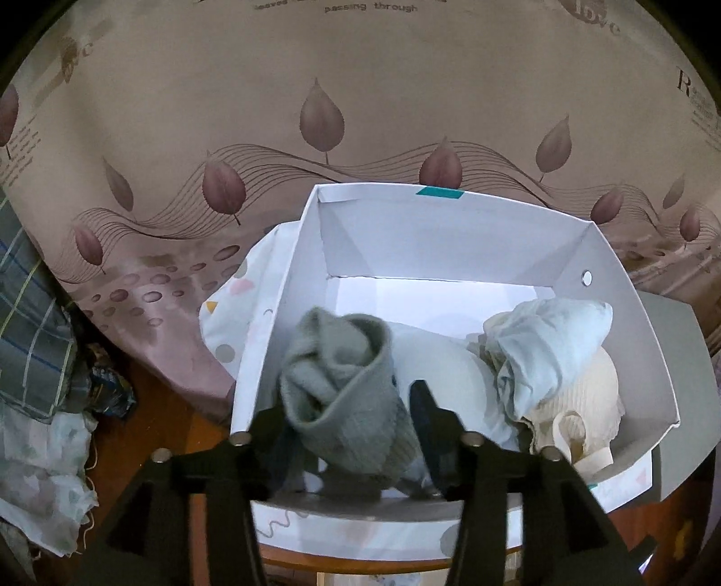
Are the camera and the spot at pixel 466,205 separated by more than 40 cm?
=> no
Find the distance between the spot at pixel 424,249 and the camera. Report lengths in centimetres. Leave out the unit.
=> 26.5
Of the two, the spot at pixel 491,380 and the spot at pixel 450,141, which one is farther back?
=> spot at pixel 450,141
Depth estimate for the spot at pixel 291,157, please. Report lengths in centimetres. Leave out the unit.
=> 30.5
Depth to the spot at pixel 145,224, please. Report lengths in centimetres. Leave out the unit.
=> 30.3
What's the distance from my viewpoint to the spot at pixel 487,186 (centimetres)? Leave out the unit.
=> 32.0
